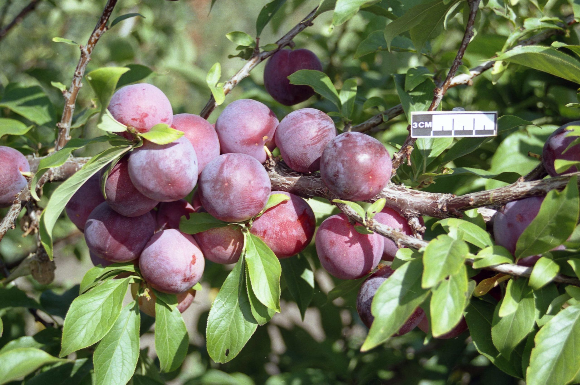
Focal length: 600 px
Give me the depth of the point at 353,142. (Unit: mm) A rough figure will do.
Somewhere near 283 mm.
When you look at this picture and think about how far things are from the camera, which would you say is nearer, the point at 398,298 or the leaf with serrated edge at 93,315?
The point at 398,298 is nearer the lens.
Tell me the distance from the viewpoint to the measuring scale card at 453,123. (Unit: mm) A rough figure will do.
About 297 mm from the camera.
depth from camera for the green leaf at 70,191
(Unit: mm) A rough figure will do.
265 mm or so.
